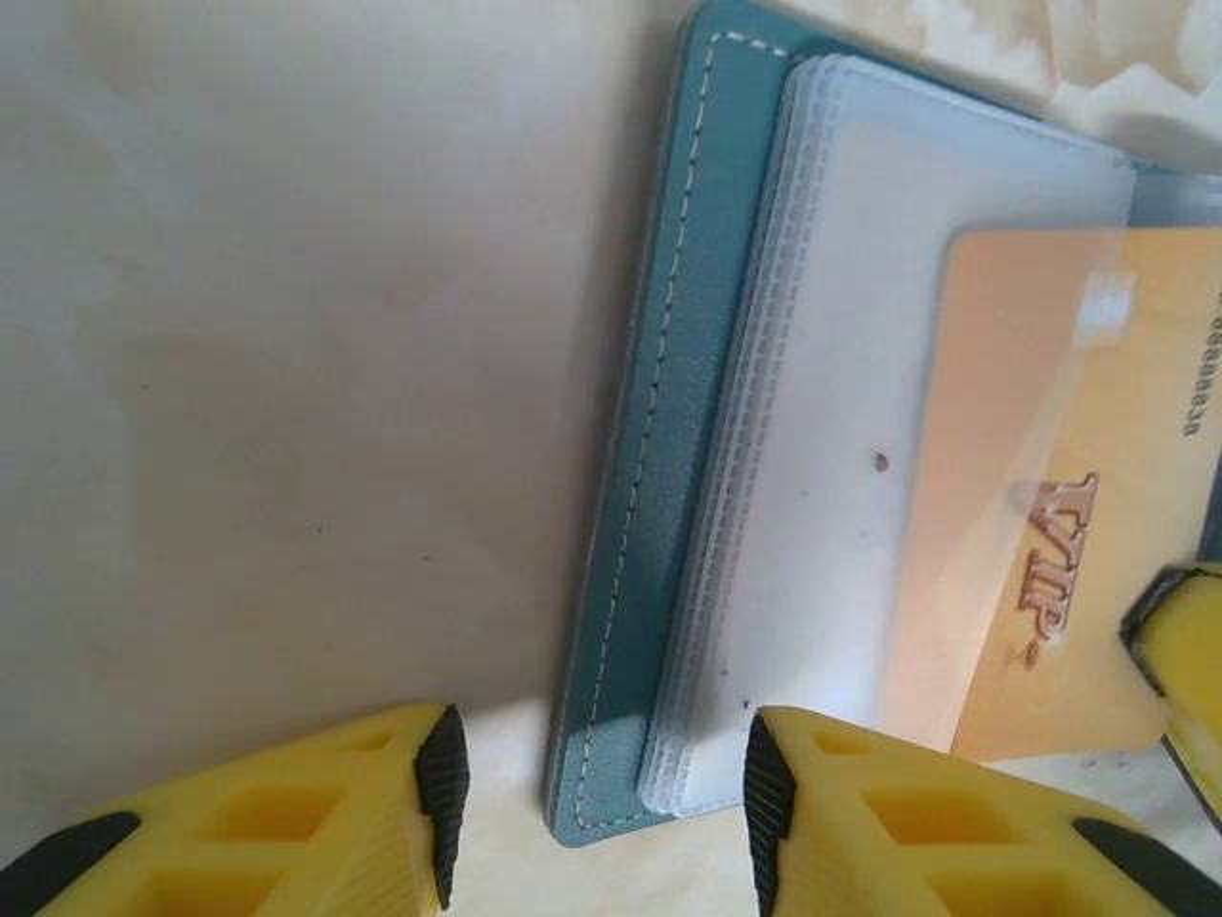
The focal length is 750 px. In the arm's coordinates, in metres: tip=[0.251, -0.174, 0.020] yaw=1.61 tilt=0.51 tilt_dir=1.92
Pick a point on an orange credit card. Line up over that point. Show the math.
Orange credit card: at (1070, 535)
Spot straight below the gripper: (596, 728)
Offset right in the image ≈ 0.075 m
Offset up in the image ≈ 0.017 m
Image right, in the arm's axes = (cos(yaw), sin(yaw)) = (cos(1.61), sin(1.61)) = (-0.039, 0.999)
Image up, in the arm's axes = (-sin(yaw), cos(yaw)) = (-0.999, -0.039)
Move = offset right · image right + offset up · image up = 0.075 · (-0.039, 0.999) + 0.017 · (-0.999, -0.039) = (-0.020, 0.074) m
Target = tip + move = (0.251, -0.174) + (-0.020, 0.074) = (0.231, -0.100) m
Length of the move = √((-0.020)² + 0.074²) = 0.077 m
Lined up already (within 0.02 m)? 0.077 ≥ 0.02, so no
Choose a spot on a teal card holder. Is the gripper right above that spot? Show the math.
Teal card holder: at (640, 478)
Spot straight below the gripper: (596, 728)
Offset right in the image ≈ 0.005 m
Offset up in the image ≈ 0.034 m
Image right, in the arm's axes = (cos(yaw), sin(yaw)) = (cos(1.61), sin(1.61)) = (-0.039, 0.999)
Image up, in the arm's axes = (-sin(yaw), cos(yaw)) = (-0.999, -0.039)
Move = offset right · image right + offset up · image up = 0.005 · (-0.039, 0.999) + 0.034 · (-0.999, -0.039) = (-0.034, 0.004) m
Target = tip + move = (0.251, -0.174) + (-0.034, 0.004) = (0.217, -0.170) m
Length of the move = √((-0.034)² + 0.004²) = 0.034 m
Lined up (within 0.02 m)? 0.034 ≥ 0.02, so no
